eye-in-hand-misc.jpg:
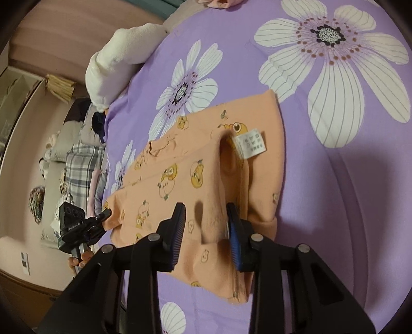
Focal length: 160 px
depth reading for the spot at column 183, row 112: 27.4 cm
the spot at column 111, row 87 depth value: 46.2 cm
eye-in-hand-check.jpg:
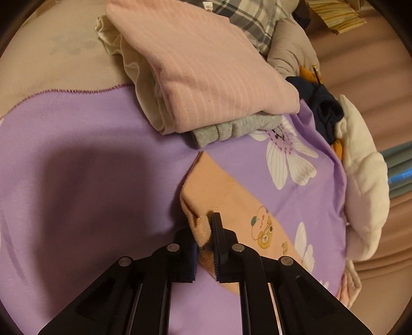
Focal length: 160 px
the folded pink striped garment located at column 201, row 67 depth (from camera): 8.4 cm
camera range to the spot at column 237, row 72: 10.2 cm
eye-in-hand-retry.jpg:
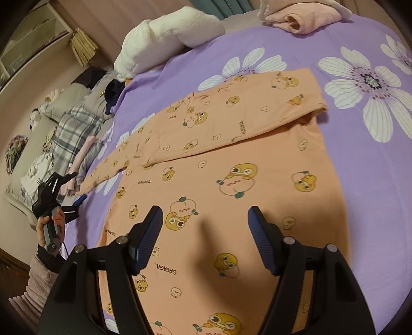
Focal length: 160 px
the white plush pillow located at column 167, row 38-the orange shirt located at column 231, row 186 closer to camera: the orange shirt
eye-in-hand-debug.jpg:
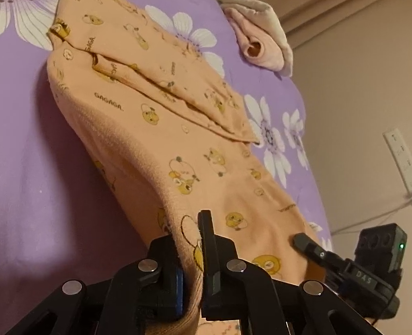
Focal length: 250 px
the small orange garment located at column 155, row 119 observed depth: 27.2 cm
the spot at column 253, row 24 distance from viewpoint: 61.6 cm
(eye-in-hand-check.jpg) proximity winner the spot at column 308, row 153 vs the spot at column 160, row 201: the spot at column 160, row 201
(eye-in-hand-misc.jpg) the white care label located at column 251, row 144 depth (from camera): 13.2 cm
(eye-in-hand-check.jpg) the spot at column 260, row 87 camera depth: 11.4 cm
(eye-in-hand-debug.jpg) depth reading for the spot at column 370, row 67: 118.4 cm
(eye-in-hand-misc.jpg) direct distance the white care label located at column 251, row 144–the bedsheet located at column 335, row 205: 8.7 cm
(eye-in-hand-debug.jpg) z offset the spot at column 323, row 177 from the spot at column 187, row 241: 114.5 cm
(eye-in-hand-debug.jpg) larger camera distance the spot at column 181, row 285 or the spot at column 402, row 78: the spot at column 402, row 78
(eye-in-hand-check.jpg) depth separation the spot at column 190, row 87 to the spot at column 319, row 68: 43.6 cm
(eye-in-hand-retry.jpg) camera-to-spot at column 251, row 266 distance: 11.7 cm
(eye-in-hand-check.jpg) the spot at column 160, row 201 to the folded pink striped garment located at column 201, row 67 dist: 9.3 cm
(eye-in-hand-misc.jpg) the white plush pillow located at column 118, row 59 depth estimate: 33.7 cm
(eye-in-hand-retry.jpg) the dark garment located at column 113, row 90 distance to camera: 63.4 cm
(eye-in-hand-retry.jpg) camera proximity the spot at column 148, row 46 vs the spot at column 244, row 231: the spot at column 244, row 231
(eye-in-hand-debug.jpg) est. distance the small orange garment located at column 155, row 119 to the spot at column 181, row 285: 22.3 cm
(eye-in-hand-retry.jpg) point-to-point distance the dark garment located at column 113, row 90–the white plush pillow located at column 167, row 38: 43.4 cm
